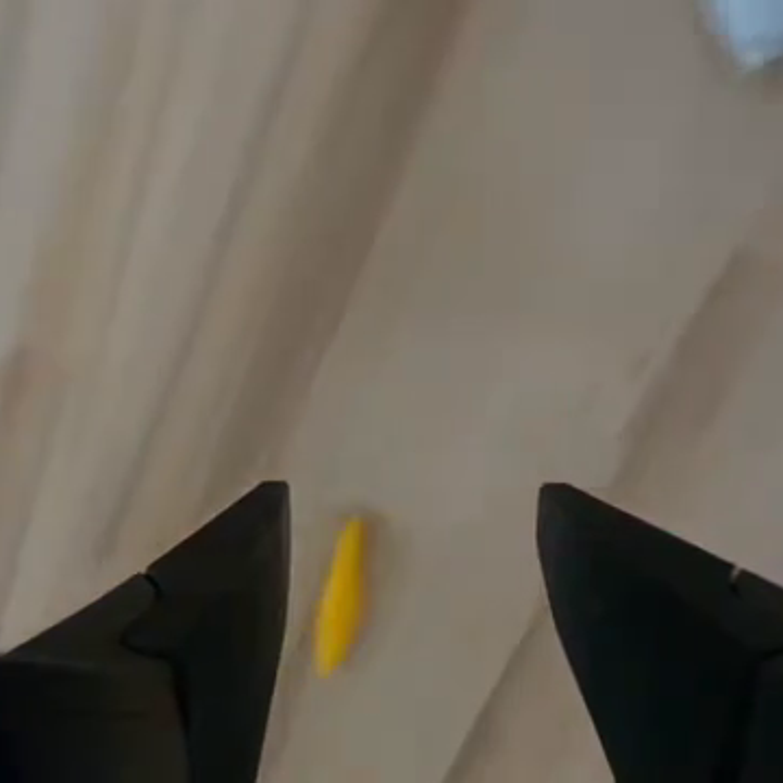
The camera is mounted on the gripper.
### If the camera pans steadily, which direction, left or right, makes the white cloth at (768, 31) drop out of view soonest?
left

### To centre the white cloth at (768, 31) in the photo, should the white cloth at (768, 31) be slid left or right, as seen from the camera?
left

